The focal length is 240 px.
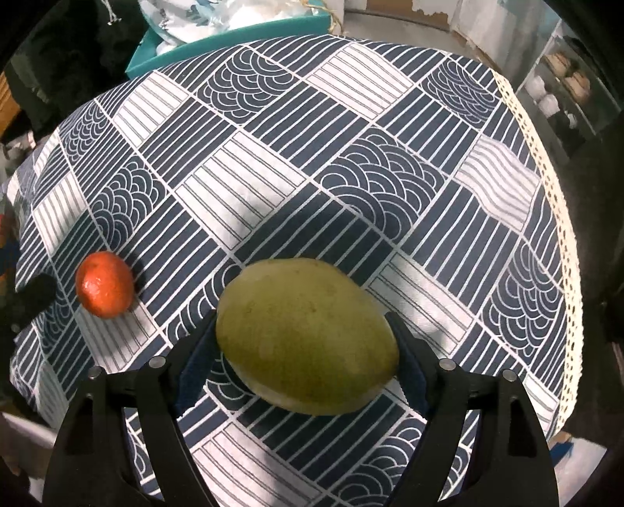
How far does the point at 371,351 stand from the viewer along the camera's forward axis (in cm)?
7.6

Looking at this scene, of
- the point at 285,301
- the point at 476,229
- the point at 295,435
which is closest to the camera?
the point at 285,301

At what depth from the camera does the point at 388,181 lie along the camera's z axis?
0.499 ft

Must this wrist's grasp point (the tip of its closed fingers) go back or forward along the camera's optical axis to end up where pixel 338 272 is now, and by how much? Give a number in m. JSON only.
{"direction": "back", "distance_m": 0.035}

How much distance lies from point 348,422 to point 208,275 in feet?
0.41

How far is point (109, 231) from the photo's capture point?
6.06 inches

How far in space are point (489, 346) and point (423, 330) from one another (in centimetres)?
5.6

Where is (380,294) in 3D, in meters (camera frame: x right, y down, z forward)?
(0.046, 0.025, 0.136)

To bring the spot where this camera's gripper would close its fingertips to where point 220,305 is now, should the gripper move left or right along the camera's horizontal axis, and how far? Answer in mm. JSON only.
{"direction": "left", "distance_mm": 36}

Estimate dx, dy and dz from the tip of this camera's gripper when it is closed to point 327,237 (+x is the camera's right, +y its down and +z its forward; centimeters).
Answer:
(1.4, -4.6, 1.7)

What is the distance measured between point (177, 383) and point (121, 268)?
3.95 inches

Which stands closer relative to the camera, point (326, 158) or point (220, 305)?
point (220, 305)

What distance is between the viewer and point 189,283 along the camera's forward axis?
14.4cm

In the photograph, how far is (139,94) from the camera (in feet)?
0.55

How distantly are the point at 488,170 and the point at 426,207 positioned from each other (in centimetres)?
7.4

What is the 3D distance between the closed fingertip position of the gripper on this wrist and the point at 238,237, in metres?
0.07

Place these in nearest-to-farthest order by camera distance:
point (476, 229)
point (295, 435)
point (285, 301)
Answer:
1. point (285, 301)
2. point (295, 435)
3. point (476, 229)

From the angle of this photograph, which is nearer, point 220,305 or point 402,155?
point 220,305

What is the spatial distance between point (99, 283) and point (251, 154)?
0.14m

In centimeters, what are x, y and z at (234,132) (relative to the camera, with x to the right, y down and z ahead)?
(-5.3, -9.4, 16.7)

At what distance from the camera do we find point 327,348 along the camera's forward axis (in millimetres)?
74

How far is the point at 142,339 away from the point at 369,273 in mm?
157

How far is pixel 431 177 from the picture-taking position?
0.15 meters

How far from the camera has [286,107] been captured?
16.9 cm

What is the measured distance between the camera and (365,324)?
0.08 m

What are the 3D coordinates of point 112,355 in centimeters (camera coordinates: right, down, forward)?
(-14.1, 7.6, 12.6)

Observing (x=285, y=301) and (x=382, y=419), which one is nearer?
(x=285, y=301)
